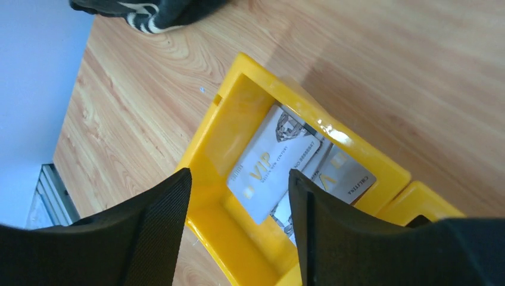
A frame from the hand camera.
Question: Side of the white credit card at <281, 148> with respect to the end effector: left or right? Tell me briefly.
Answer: Horizontally, the white credit card at <281, 148> is offset from the gripper to the right.

